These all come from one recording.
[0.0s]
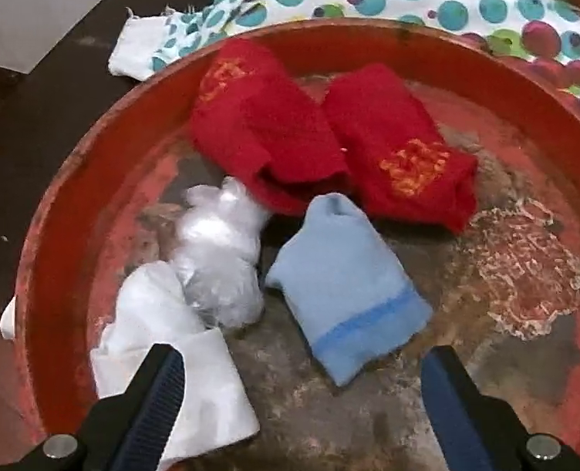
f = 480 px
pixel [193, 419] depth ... 6.9 inches
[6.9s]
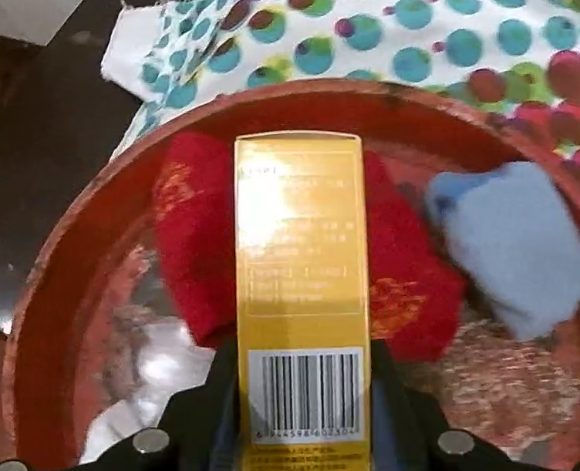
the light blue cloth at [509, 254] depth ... 7.4 inches
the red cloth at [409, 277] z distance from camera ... 7.5 inches
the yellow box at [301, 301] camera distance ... 4.2 inches
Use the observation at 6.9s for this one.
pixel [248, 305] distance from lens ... 4.2 inches
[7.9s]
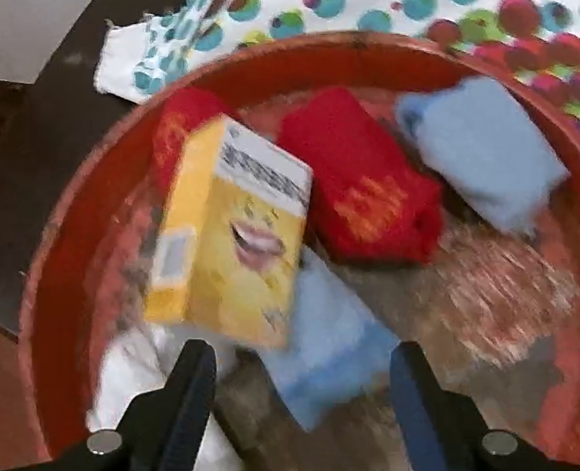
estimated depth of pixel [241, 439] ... 8.9 inches
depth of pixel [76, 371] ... 9.8 inches
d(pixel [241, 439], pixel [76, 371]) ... 4.1 inches
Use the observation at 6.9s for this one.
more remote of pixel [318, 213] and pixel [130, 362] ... pixel [130, 362]
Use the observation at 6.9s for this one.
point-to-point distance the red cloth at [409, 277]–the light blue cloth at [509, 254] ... 1.8 inches
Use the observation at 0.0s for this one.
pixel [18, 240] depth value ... 16.8 inches
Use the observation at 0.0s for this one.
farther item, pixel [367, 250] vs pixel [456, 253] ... pixel [456, 253]
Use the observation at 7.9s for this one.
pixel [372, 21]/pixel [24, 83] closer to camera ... pixel [372, 21]
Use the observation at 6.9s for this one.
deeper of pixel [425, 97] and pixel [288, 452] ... pixel [425, 97]
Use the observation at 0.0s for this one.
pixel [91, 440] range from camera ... 3.1 inches
